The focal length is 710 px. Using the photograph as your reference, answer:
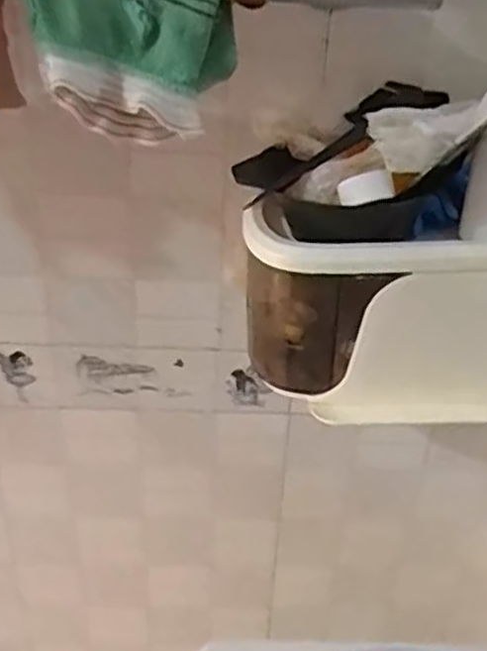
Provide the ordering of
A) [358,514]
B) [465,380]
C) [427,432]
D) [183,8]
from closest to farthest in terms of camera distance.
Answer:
[183,8] < [465,380] < [427,432] < [358,514]

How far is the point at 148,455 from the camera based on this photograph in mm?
735

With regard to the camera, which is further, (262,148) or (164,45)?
(262,148)

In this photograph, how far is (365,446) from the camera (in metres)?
0.72

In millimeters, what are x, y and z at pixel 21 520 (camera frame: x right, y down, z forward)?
(-246, 216, 784)

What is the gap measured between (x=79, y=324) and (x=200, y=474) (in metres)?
0.21

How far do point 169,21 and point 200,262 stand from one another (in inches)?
10.03

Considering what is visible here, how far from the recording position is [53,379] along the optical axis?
2.255ft

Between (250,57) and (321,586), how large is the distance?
0.61 m

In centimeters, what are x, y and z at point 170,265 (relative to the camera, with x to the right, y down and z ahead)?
(-6.3, -5.2, 62.7)

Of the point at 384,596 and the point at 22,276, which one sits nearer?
the point at 22,276

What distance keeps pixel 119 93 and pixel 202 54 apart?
0.181 ft

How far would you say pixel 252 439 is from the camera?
72.3 centimetres

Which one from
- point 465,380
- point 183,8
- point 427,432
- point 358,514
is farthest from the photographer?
point 358,514

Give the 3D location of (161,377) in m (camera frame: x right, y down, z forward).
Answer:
(-0.078, 0.050, 0.686)

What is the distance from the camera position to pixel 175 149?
56.5 cm

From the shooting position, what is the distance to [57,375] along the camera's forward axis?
685 mm

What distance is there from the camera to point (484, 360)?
50.4cm

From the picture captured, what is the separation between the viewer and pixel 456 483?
0.77 metres

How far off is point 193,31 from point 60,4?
0.07 metres

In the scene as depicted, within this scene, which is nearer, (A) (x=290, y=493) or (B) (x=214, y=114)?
(B) (x=214, y=114)

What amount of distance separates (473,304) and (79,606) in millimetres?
631

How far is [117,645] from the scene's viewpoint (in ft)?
2.88
